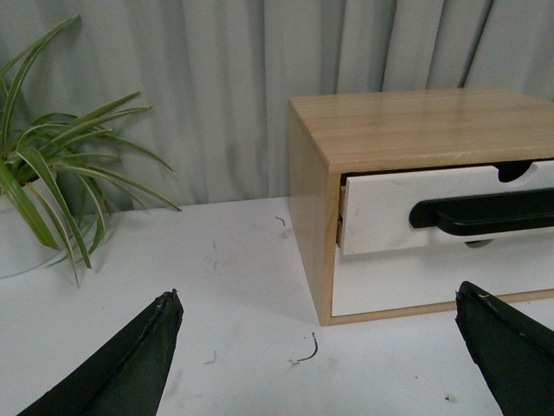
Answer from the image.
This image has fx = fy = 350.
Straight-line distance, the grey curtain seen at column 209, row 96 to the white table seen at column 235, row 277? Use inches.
11.5 inches
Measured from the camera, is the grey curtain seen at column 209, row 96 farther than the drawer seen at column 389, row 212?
yes
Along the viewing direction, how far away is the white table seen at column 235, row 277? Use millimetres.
485 millimetres
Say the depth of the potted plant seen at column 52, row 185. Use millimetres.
445 millimetres
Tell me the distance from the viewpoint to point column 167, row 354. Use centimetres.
9.0 centimetres
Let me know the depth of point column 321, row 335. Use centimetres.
39.3 centimetres
